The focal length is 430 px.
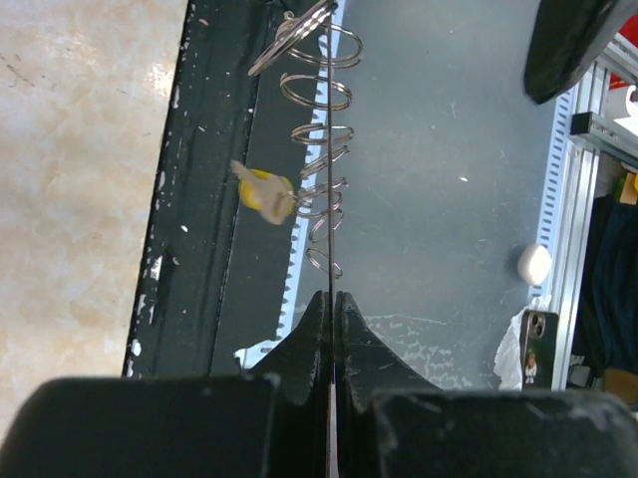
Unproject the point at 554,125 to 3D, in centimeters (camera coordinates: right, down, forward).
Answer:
(31.6, -15.2, 56.3)

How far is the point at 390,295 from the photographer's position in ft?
1.447

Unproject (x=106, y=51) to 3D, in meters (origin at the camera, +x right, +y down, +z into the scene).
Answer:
(-0.148, -0.130, 0.302)

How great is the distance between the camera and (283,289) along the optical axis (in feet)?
1.234

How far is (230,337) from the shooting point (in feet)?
1.168

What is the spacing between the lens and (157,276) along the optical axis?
0.328 meters

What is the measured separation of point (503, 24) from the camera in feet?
1.642

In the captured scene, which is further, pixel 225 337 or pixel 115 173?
pixel 225 337

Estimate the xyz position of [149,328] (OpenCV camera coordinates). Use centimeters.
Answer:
(-12.8, 6.7, 32.8)

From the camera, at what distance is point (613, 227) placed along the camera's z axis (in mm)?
870

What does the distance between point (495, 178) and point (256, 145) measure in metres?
0.305

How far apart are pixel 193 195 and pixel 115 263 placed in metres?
0.075

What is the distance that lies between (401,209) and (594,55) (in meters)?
0.359

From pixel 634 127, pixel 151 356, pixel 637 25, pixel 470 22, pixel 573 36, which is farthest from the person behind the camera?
pixel 637 25

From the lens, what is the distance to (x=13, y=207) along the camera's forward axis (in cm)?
28.1

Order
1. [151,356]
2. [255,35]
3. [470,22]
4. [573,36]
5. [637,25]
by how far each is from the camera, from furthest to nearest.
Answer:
1. [637,25]
2. [470,22]
3. [255,35]
4. [151,356]
5. [573,36]

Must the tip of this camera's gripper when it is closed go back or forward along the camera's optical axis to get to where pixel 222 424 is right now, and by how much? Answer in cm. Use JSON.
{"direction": "back", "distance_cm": 11.7}

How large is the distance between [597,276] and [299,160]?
30.35 inches

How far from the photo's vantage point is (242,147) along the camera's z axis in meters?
0.354

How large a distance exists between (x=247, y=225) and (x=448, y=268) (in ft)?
0.792

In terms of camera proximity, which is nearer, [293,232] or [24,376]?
[24,376]

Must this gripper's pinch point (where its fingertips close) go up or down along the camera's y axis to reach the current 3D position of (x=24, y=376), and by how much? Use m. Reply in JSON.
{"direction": "down", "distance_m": 0.073}

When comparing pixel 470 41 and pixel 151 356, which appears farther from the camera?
pixel 470 41

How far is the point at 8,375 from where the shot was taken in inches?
11.27

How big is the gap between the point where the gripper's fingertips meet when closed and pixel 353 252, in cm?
26.7

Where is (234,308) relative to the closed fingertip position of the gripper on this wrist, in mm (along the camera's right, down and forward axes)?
(-74, 38, 207)

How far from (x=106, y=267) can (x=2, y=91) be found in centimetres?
12.8
